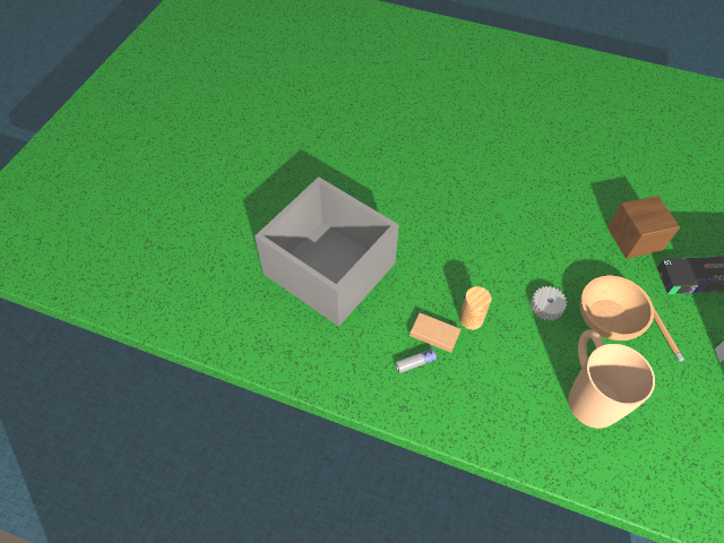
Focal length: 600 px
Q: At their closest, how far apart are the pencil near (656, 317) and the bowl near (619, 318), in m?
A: roughly 0.022 m
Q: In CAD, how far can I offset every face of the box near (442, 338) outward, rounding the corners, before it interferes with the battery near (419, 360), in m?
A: roughly 0.009 m
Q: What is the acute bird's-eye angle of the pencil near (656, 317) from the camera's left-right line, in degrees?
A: roughly 76°
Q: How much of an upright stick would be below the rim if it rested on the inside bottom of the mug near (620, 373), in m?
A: roughly 0.084 m
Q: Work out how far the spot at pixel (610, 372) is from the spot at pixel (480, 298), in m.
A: roughly 0.175 m
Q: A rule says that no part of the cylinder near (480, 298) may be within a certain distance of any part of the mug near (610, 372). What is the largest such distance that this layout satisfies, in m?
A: roughly 0.113 m
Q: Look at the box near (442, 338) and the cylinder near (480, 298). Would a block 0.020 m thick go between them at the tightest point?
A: no
